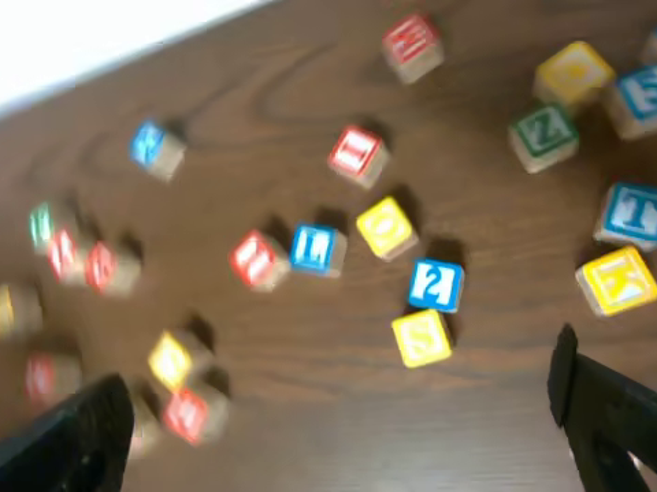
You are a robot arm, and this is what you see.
What's the z-distance of the point at (641, 133) from the camera?
275 millimetres

Which is farther out, the point at (607, 274) or the point at (115, 405)?
the point at (607, 274)

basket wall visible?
no

please estimate depth for the yellow cube at (382, 227)
301 millimetres

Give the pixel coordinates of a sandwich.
not in frame

